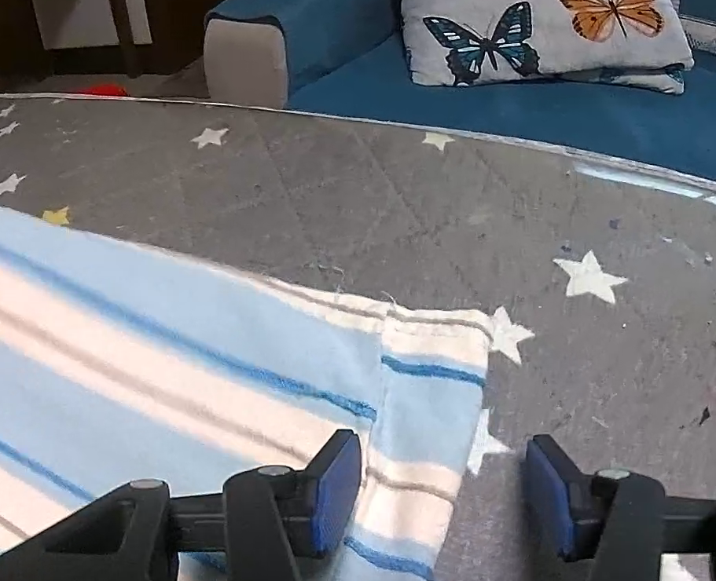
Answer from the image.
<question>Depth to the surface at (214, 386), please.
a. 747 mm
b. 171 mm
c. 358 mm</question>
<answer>b</answer>
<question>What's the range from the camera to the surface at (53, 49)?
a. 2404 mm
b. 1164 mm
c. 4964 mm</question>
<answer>a</answer>
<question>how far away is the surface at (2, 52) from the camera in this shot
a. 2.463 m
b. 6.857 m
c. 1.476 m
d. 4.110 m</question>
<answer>a</answer>
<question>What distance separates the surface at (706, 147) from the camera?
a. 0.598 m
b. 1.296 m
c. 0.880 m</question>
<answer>c</answer>
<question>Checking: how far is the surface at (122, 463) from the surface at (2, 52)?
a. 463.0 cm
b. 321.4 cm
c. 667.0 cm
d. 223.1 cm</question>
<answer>b</answer>
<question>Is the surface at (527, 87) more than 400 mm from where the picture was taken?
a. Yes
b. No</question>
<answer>a</answer>
